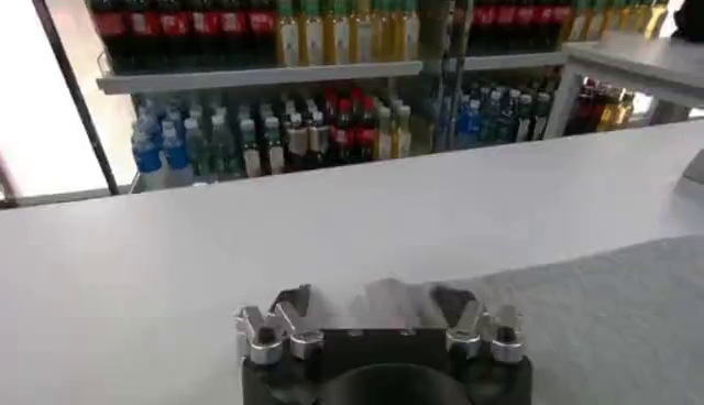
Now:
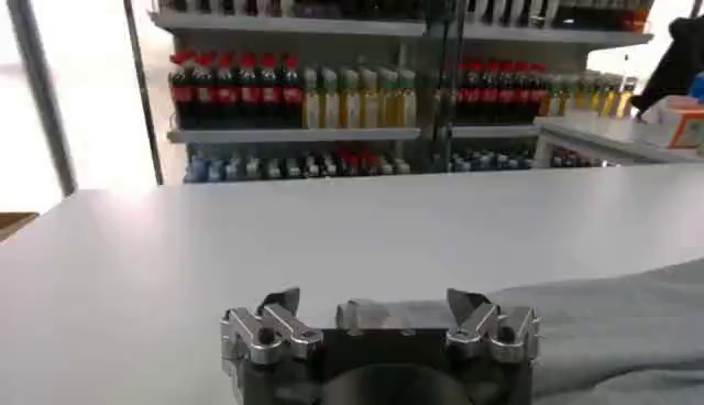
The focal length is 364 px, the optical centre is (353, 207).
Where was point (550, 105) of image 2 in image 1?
[574, 25]
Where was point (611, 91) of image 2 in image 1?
[641, 6]
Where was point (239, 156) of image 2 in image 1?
[199, 104]
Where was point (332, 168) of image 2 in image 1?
[318, 117]
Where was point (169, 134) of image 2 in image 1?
[101, 82]
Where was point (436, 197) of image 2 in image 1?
[533, 197]
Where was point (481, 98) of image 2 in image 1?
[496, 20]
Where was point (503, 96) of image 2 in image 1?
[521, 16]
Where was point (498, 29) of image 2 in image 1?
out of view
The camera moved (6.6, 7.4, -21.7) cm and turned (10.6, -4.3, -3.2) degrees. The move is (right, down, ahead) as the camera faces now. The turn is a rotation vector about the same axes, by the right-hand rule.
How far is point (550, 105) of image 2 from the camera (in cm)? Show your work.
Same point in image 1: (574, 25)
Lens distortion: small
With the camera's turn undone = (574, 25) rotated by (-10.6, 4.3, 3.2) degrees = (604, 109)
Parallax in x = 604 - 550 = 54 px
Pixels from centre = 604 - 353 = 251 px
Depth = (focal length · move right - pixels from centre · move ahead) / parallax = (364 · 6.6 - 251 · (-21.7)) / 54 = (2402.4 - (-5446.7)) / 54 = 7849.1 / 54 = 145.4 cm
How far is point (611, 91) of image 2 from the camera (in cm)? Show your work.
Same point in image 1: (641, 6)
Lens distortion: small
With the camera's turn undone = (641, 6) rotated by (-10.6, 4.3, 3.2) degrees = (672, 93)
Parallax in x = 672 - 611 = 61 px
Pixels from centre = 672 - 353 = 319 px
Depth = (focal length · move right - pixels from centre · move ahead) / parallax = (364 · 6.6 - 319 · (-21.7)) / 61 = (2402.4 - (-6922.3)) / 61 = 9324.7 / 61 = 152.9 cm
